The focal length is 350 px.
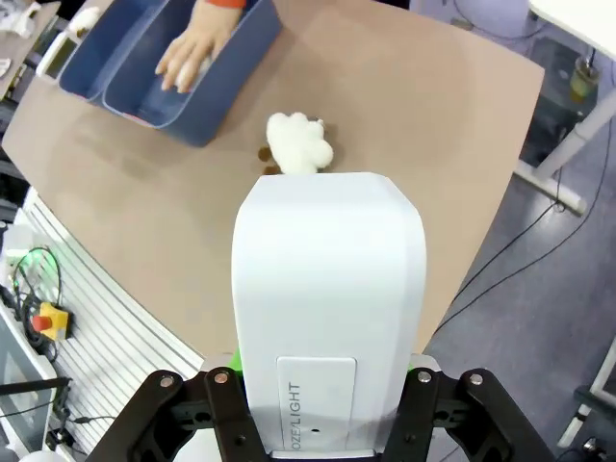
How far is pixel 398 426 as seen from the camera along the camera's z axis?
0.081 metres

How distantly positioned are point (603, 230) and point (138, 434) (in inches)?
61.70

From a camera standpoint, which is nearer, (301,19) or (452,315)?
(301,19)

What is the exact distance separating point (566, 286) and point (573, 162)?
20.10 inches

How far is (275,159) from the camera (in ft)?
1.418

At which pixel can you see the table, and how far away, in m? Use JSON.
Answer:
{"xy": [404, 126], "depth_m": 0.427}

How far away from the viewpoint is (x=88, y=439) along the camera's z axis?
2.171 feet

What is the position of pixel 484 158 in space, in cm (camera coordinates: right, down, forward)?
(22.1, -10.0, 39.5)

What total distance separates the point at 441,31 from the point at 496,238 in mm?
945

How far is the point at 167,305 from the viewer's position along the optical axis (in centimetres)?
47.6

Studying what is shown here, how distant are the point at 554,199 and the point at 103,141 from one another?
1465mm

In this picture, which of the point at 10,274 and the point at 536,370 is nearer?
the point at 10,274

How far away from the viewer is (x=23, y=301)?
29.19 inches

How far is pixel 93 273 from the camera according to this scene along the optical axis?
0.716 m

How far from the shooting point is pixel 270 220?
0.079 m

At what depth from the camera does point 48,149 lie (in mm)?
631

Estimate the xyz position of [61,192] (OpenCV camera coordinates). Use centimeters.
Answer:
(-51.1, -9.4, 58.9)

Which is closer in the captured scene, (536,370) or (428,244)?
(428,244)
